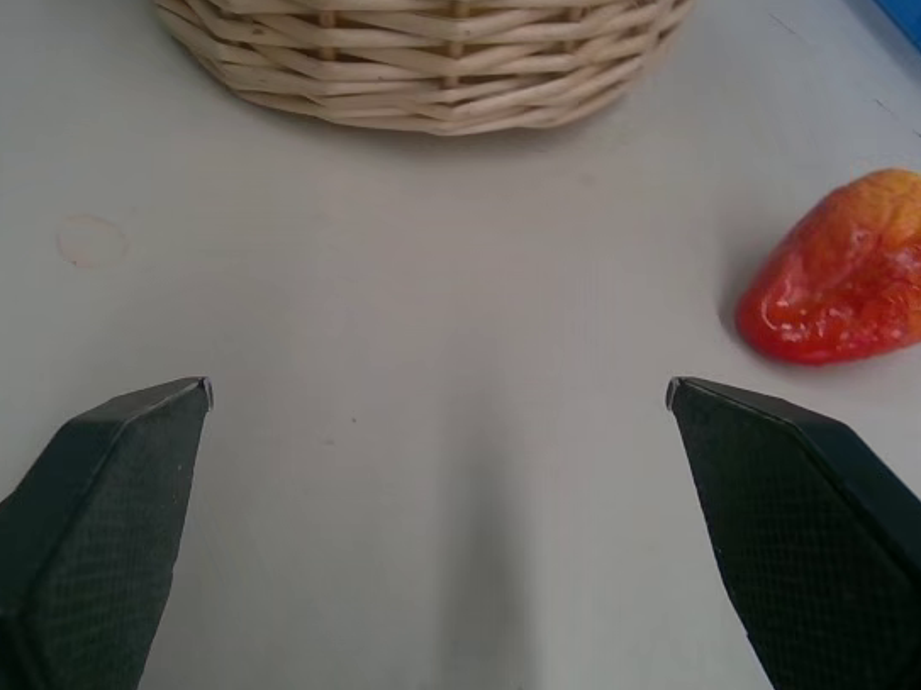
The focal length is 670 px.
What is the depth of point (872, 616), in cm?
6.1
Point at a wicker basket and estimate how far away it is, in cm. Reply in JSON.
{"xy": [424, 29], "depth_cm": 16.9}
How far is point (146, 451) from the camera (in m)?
0.08
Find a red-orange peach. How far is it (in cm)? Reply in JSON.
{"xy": [857, 273], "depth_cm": 18.2}
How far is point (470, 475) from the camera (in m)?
0.16
